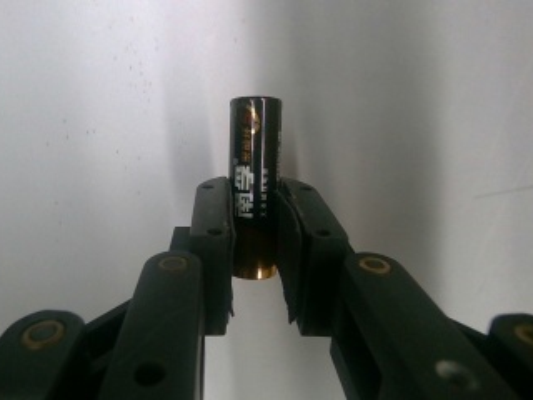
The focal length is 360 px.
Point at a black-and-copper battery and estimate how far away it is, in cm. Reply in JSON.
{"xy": [255, 112], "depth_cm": 8.7}
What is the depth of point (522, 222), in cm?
15.4
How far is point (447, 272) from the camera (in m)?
0.155
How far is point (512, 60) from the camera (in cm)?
14.2
